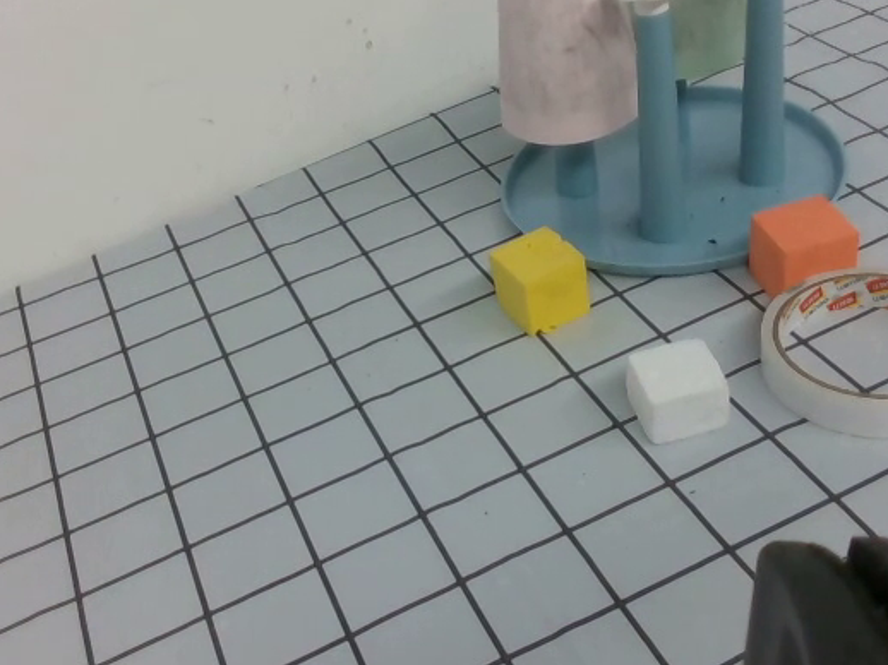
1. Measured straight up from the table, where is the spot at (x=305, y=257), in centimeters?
0.0
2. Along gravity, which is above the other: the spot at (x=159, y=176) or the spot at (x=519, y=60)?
spot at (x=519, y=60)
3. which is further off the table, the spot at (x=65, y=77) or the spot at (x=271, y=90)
spot at (x=65, y=77)
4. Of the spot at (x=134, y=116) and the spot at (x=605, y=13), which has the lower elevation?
spot at (x=134, y=116)
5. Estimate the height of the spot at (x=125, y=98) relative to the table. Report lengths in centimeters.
8.2
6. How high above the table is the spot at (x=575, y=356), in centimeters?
0.0
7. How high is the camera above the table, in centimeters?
32.8
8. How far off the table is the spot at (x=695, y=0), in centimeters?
10.4
